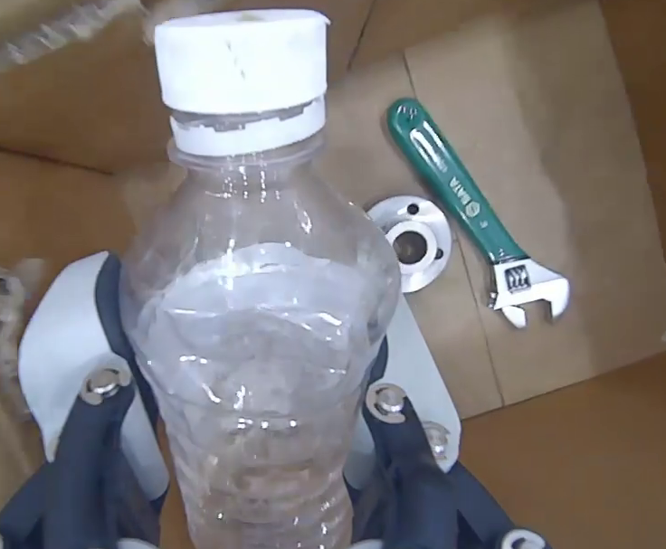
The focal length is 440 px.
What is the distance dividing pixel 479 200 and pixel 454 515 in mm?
219

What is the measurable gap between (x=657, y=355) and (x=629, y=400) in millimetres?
53

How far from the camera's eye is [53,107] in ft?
0.456

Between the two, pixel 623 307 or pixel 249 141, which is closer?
pixel 249 141

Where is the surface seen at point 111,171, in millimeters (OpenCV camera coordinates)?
(-128, -61, 236)

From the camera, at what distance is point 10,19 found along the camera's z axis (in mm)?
98

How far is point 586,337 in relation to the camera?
29.2cm

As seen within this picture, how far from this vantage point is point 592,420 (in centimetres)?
25.6

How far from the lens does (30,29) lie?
10.2 centimetres

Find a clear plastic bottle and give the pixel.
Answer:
(252, 240)

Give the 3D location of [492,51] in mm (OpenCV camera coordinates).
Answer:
(90, -127, 266)

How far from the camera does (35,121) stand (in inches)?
5.63

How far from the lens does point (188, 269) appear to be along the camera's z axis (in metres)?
0.088

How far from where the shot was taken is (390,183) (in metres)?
0.270

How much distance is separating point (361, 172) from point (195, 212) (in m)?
0.187

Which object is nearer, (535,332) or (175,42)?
(175,42)

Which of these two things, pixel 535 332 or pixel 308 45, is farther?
pixel 535 332
